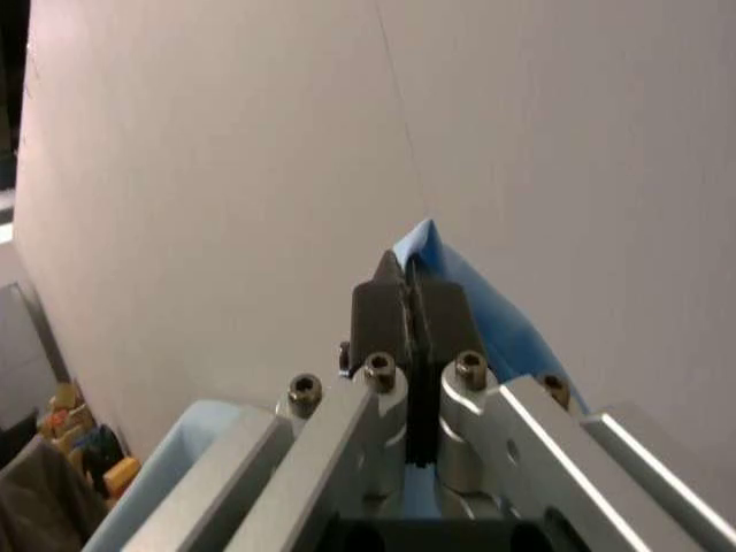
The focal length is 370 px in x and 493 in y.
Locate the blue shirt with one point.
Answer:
[501, 327]

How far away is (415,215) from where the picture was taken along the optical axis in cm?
54.6

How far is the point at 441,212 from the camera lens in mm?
524
